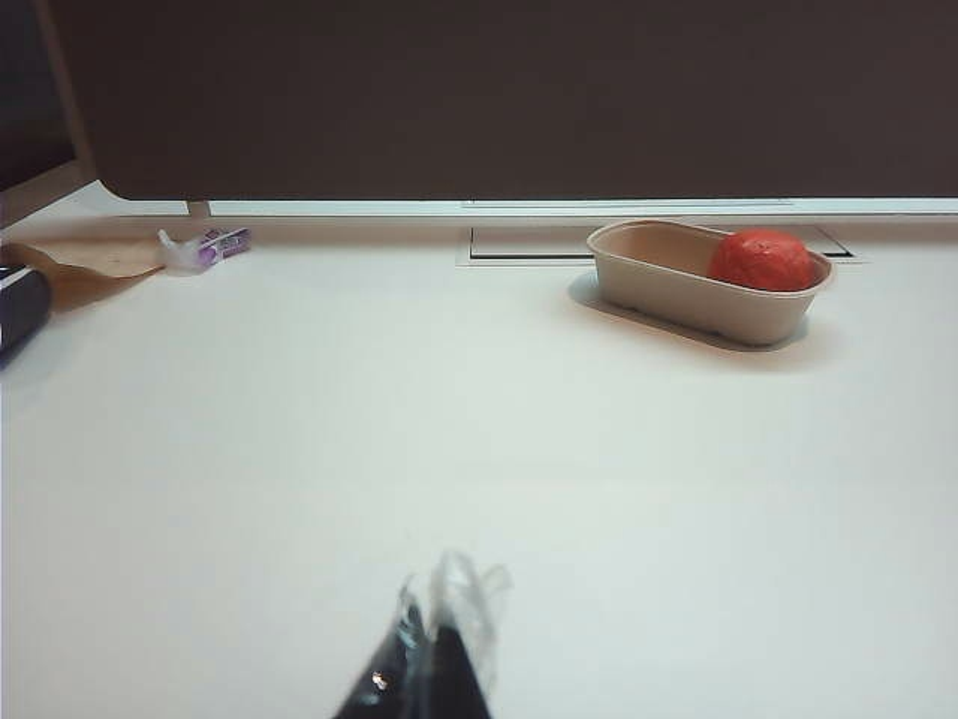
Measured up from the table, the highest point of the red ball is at 6.9 centimetres.
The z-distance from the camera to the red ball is 48.2 centimetres.
